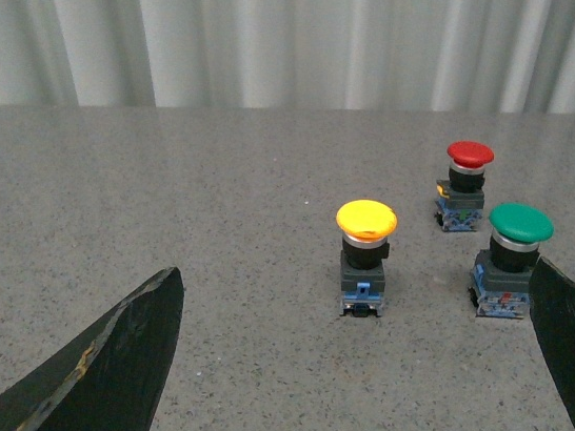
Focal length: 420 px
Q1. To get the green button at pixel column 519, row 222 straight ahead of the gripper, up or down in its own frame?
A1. down

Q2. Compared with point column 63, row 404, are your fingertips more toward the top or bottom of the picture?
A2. top

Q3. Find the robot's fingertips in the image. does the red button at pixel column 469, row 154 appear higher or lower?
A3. higher

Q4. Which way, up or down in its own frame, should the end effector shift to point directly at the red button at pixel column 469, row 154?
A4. down

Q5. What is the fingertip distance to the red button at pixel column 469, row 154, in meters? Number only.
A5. 0.284

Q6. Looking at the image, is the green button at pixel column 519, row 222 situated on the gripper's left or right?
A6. right

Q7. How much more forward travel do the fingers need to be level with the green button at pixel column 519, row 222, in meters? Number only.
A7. 0.140

